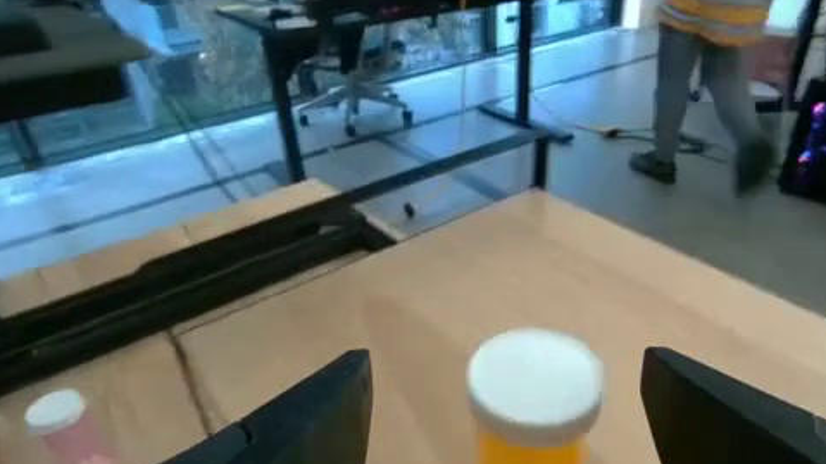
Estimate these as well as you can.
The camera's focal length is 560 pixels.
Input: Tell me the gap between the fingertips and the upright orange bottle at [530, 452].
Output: 1.6cm
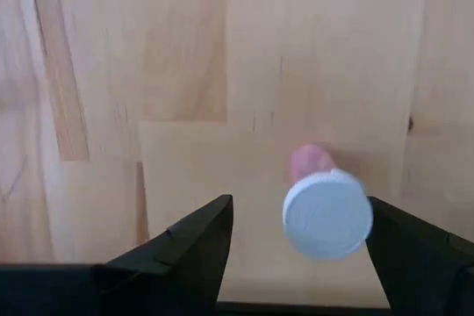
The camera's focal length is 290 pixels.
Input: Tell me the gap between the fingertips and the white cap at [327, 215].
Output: 2.4cm
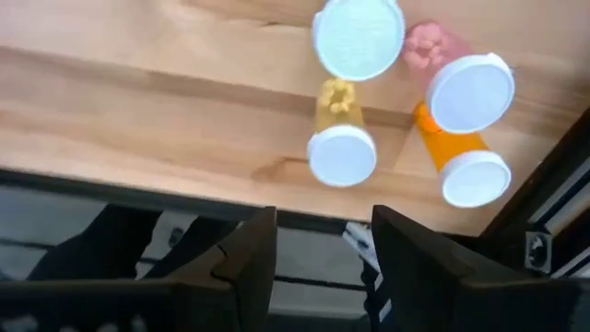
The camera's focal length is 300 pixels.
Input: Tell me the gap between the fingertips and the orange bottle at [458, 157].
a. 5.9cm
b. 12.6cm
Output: a
